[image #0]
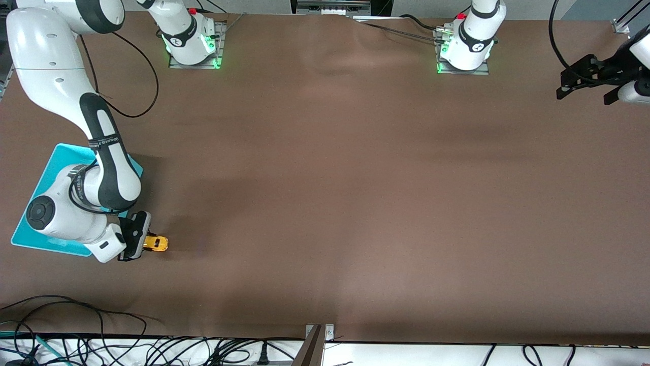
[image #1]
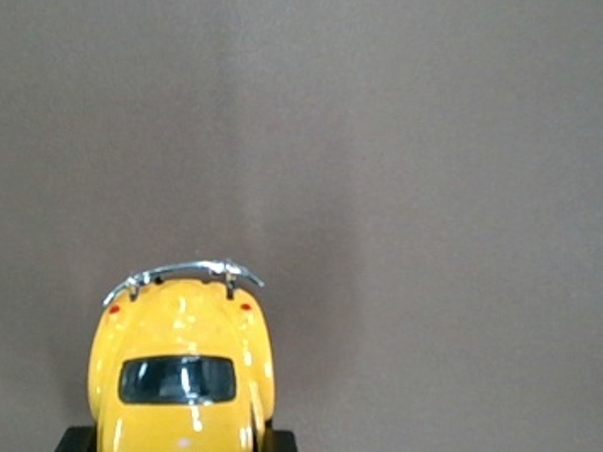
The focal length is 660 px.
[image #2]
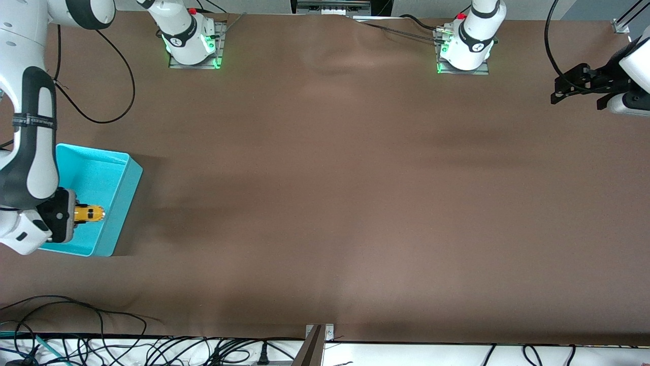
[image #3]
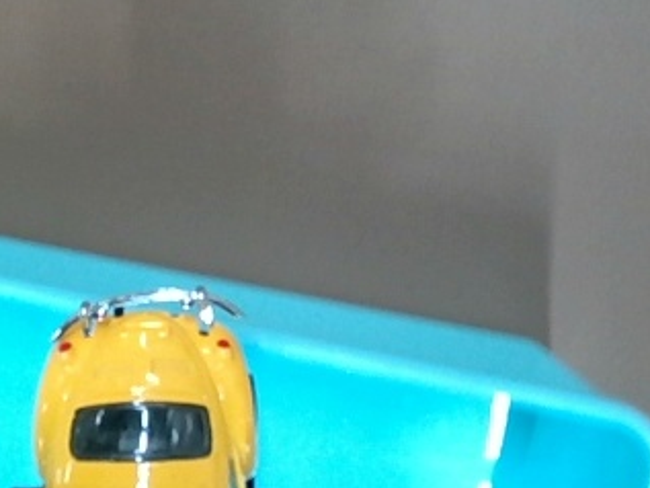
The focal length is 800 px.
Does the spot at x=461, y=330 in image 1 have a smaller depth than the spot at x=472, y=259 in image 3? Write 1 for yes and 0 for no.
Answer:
1
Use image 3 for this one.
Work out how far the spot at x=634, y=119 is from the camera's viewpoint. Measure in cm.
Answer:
About 29 cm.
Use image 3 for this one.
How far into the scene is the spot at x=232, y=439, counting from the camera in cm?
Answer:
About 16 cm.
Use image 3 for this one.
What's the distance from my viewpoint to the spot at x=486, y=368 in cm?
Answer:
About 23 cm.
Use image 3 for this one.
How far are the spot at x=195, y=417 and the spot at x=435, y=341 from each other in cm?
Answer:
About 13 cm.
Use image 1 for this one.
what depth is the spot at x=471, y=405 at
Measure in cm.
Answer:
About 18 cm.
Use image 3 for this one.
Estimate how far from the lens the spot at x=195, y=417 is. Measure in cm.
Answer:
About 15 cm.
